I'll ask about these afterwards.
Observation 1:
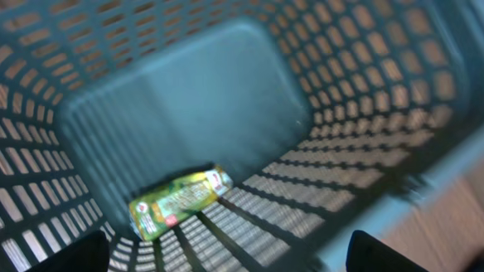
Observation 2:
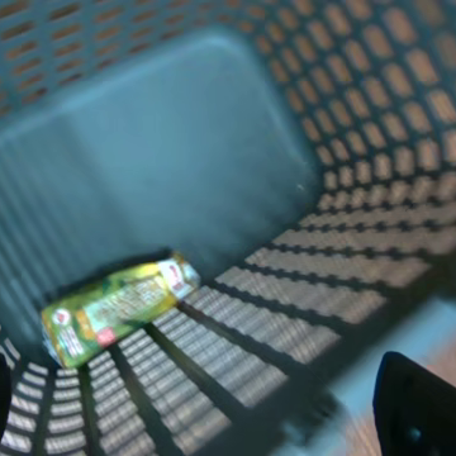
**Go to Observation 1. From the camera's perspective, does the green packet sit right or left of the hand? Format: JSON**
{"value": "left"}

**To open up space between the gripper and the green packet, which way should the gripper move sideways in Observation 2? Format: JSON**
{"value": "right"}

